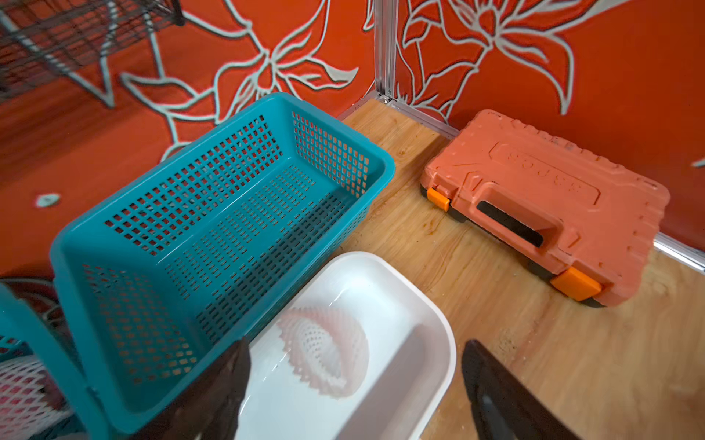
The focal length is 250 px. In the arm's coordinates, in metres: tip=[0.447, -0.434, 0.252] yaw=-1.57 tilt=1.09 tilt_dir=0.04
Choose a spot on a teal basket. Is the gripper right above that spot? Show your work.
Teal basket: pixel (182, 263)
Where the gripper would land: (372, 384)
Offset right in the picture: about -0.282 m
Offset up in the picture: about 0.146 m
Picture right, in the arm's axes = (cos(yaw), sin(yaw)) = (cos(-1.57), sin(-1.57)) = (0.001, -1.000)
Picture up, in the arm's axes = (-sin(yaw), cos(yaw)) = (1.000, 0.001)
Move = offset right * picture right + offset up * picture up = -0.282 * (0.001, -1.000) + 0.146 * (1.000, 0.001) = (0.146, 0.282) m
New position = tip + move = (0.447, -0.434) + (0.146, 0.282) = (0.593, -0.152) m
Distance to move = sqrt(0.146^2 + 0.282^2) = 0.318 m
Lined up (within 0.02 m)? 0.318 >= 0.02, so no
